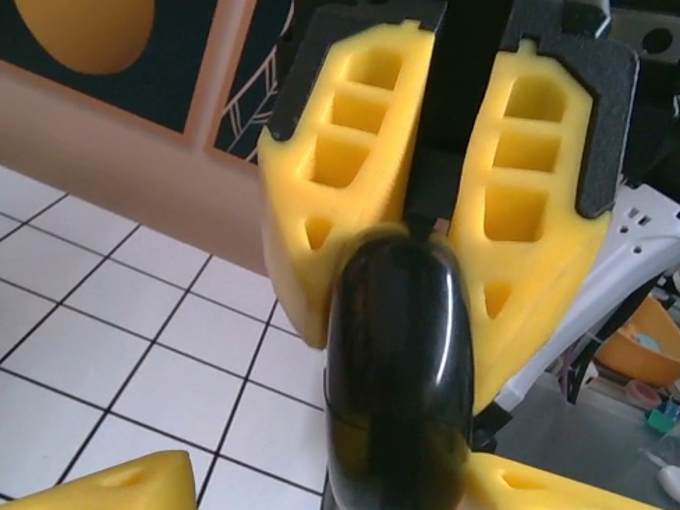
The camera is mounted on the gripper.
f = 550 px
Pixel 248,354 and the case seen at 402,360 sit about 528 mm from each other.
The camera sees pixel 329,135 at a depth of 104 mm.
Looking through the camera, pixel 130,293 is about 586 mm away.
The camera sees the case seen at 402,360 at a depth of 72 mm.
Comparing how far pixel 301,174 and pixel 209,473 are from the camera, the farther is pixel 209,473.
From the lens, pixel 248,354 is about 581 mm away.
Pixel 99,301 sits 555 mm from the camera.
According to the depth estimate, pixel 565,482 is 77 mm from the camera.
